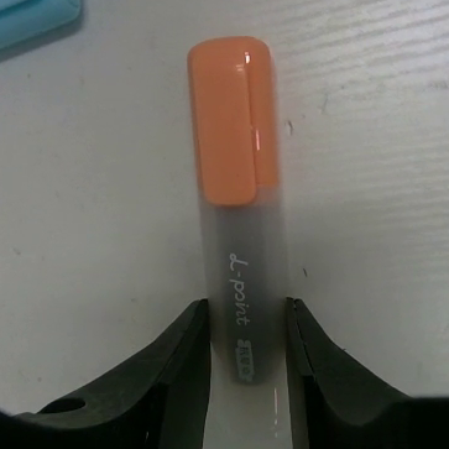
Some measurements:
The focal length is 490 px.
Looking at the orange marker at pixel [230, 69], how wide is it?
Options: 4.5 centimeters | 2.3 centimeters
2.3 centimeters
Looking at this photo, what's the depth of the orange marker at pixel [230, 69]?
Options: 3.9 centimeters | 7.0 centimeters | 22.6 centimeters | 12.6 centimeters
12.6 centimeters
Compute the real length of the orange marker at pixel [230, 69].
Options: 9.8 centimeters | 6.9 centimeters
9.8 centimeters
